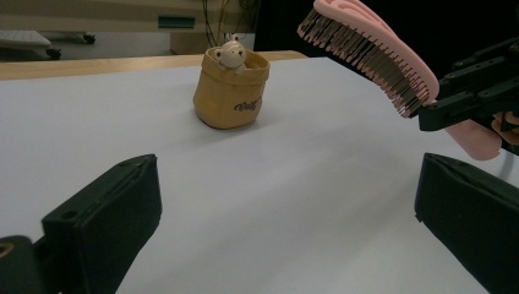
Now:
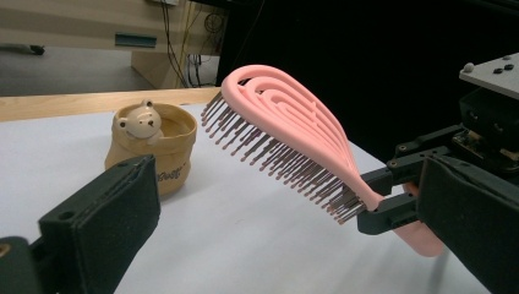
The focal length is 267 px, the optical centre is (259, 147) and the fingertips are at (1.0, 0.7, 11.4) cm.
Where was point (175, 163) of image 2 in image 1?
[253, 95]
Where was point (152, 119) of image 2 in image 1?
[241, 50]
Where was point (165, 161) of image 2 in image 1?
[246, 92]
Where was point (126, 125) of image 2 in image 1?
[221, 55]
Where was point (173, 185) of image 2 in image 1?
[250, 116]
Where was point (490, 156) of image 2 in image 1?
out of view
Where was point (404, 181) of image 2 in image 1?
[459, 91]
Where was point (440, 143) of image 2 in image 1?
[496, 55]
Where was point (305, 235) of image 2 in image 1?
[365, 156]
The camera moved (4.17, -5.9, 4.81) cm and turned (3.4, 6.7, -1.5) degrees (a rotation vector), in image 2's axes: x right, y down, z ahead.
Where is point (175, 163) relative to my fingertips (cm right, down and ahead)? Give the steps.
Match in image 1: (253, 95)
Lens distortion: small
With the camera's turn undone = (253, 95) rotated by (-3.4, -6.7, 1.5) degrees = (223, 110)
Shift in y = 110 - 163 = -53 px
Pixels from centre = 110 - 147 = -37 px
Depth = (focal length * move down - pixels from centre * move ahead) / shift = (267 * (-5.9) - (-37) * 4.81) / (-53) = (-1575.3 - (-177.97)) / (-53) = -1397.33 / (-53) = 26.4 cm
Right of the camera = (x - centre x) * depth / focal length = (175 - 259) * 26.4 / 267 = -8.3 cm
Down from the camera = (y - centre y) * depth / focal length = (163 - 147) * 26.4 / 267 = 1.6 cm
From the fingertips = (right, down, depth) - fingertips = (-8.3, 1.6, 26.4) - (1.0, 0.7, 11.4) = (-9.3, 0.9, 15.0) cm
Between the fingers? no
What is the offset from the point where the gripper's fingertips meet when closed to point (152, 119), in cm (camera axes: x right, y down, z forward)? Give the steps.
Match in image 1: (241, 50)
Lens distortion: small
With the camera's turn undone = (241, 50) rotated by (-3.4, -6.7, 1.5) degrees = (212, 66)
Shift in x = 212 - 152 = 60 px
Pixels from centre = 212 - 259 = -47 px
Depth = (focal length * move right - pixels from centre * move ahead) / shift = (267 * 4.17 - (-47) * 4.81) / 60 = (1113.39 - (-226.07)) / 60 = 1339.46 / 60 = 22.3 cm
Right of the camera = (x - centre x) * depth / focal length = (152 - 259) * 22.3 / 267 = -8.9 cm
Down from the camera = (y - centre y) * depth / focal length = (119 - 147) * 22.3 / 267 = -2.3 cm
From the fingertips = (right, down, depth) - fingertips = (-8.9, -2.3, 22.3) - (1.0, 0.7, 11.4) = (-9.9, -3.0, 10.9) cm
Between the fingers? no
